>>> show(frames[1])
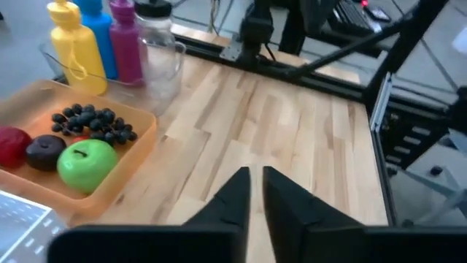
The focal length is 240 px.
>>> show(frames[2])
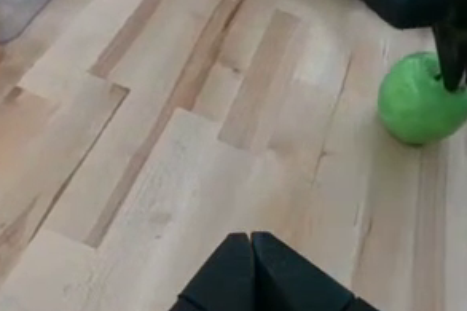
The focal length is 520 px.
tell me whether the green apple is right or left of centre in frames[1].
Left.
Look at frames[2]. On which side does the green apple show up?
Right.
